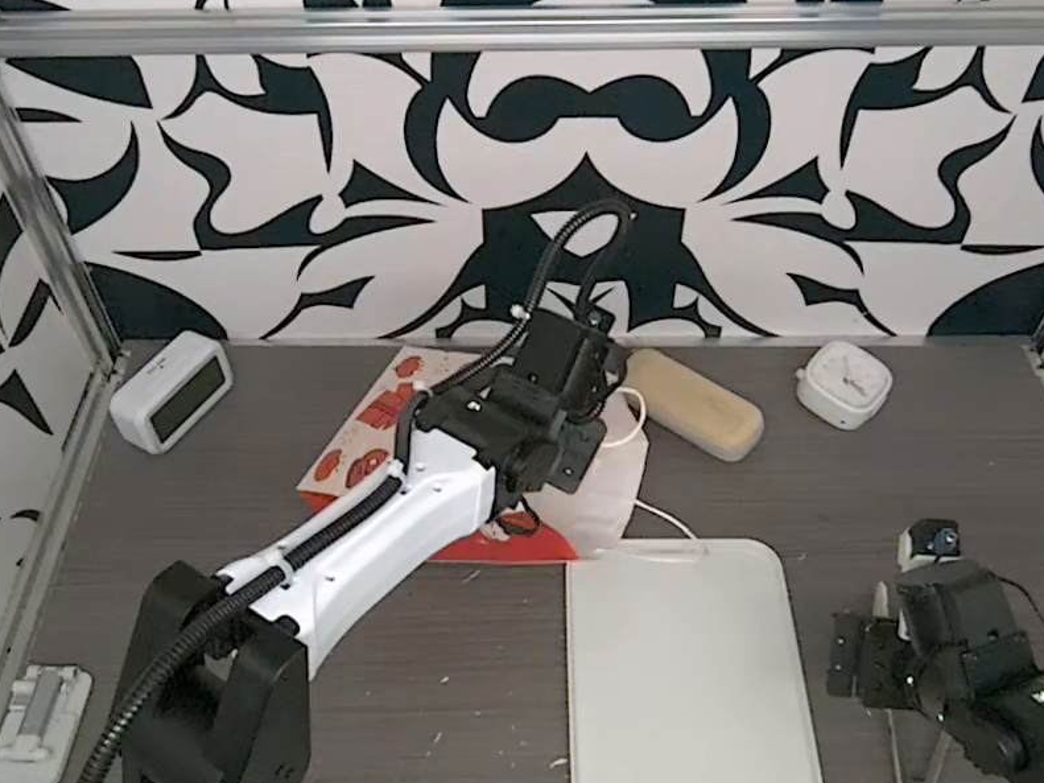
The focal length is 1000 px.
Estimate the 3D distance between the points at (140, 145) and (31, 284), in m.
0.215
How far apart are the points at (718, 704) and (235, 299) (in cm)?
74.2
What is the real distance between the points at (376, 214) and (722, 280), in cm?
41.9
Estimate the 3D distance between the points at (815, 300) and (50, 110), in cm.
89.0
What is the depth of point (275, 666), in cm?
47.7
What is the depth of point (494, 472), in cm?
62.4
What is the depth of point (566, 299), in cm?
124.2
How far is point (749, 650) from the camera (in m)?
0.971
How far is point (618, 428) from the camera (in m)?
0.842
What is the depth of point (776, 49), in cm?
99.8
